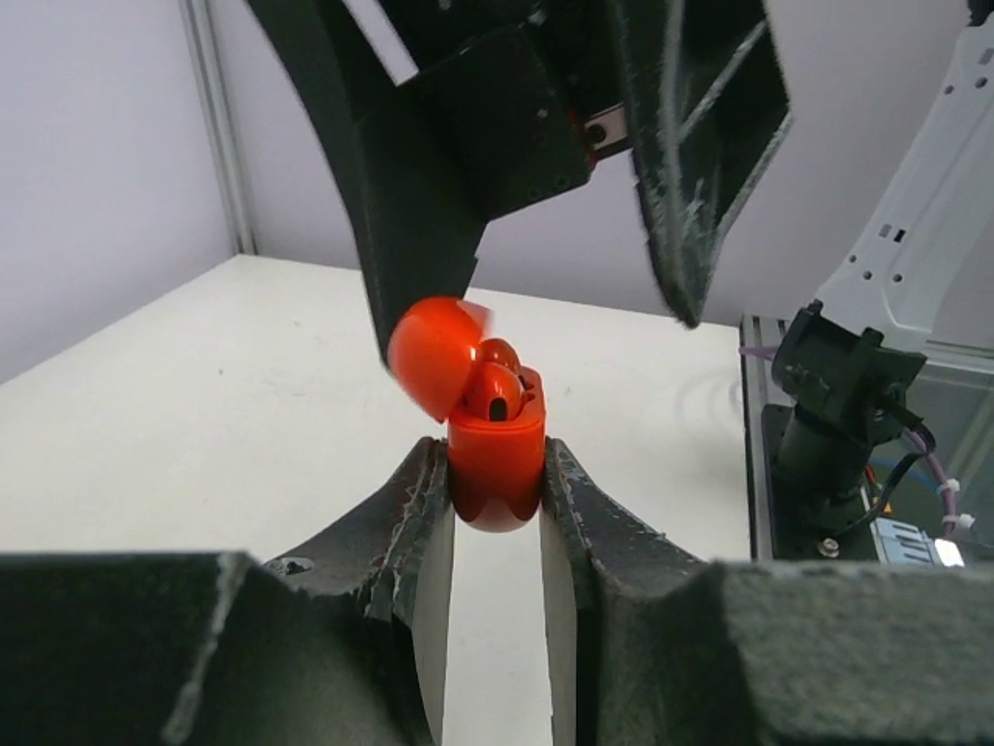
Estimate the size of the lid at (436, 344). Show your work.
Real size ~ 2.2 cm
Opposite edges: (413, 398), (456, 298)
Apparent size = sqrt((456 - 413)**2 + (398 - 298)**2) = 109 px
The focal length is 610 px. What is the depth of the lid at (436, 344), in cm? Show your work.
Distance = focal length * real size / apparent size = 610 * 2.2 / 109 = 12.3 cm
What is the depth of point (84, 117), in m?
0.653
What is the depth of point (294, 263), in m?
0.864
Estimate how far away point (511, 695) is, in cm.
34.3
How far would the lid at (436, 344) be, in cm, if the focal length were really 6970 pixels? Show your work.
Distance = focal length * real size / apparent size = 6970 * 2.2 / 109 = 140.7 cm
